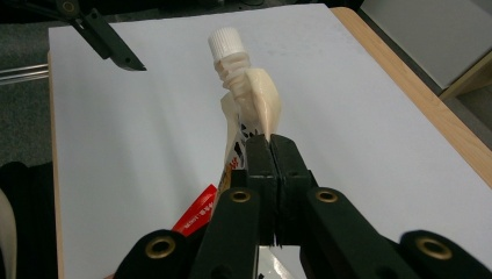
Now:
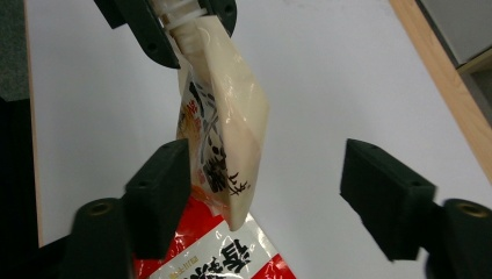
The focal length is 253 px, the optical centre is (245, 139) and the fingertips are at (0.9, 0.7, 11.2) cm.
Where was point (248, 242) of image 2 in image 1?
[266, 270]
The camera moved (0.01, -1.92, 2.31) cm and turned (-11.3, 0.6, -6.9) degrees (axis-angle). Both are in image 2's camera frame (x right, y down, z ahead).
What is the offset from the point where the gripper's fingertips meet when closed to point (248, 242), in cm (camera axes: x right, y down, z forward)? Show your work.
Same point in image 1: (266, 270)
Lens distortion: small
Without the rotation = (266, 270) rotated by (11.3, -0.6, 6.9) degrees = (250, 213)
Shift in y = 213 − 242 = -29 px
Pixels from centre = 213 − 139 = 74 px
Depth = (focal length × move down − pixels from centre × move ahead) / shift = (253 × (-1.92) − 74 × 2.31) / (-29) = (-485.76 − 170.94) / (-29) = -656.7 / (-29) = 22.6 cm
Right of the camera = (x − centre x) × depth / focal length = (248 − 245) × 22.6 / 253 = 0.3 cm
Down from the camera = (y − centre y) × depth / focal length = (242 − 139) × 22.6 / 253 = 9.2 cm
From the fingertips = (right, down, depth) − fingertips = (0.3, 9.2, 22.6) − (0.9, 0.7, 11.2) = (-0.6, 8.5, 11.4) cm
Between the fingers? no
